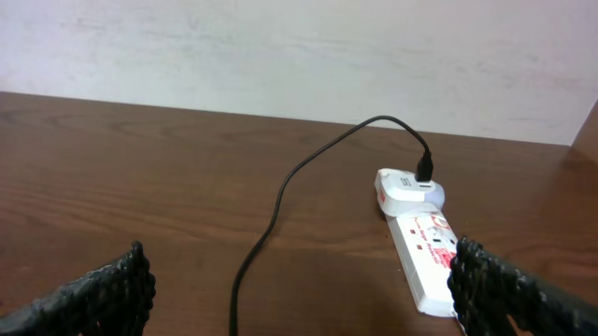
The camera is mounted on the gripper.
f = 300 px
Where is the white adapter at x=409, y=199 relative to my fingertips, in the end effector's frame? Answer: 12.3 cm right, 9.9 cm down, 21.6 cm forward.
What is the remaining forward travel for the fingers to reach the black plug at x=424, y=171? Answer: Roughly 23.9 cm.
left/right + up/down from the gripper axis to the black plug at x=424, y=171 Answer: 14.4 cm right, 7.6 cm down.
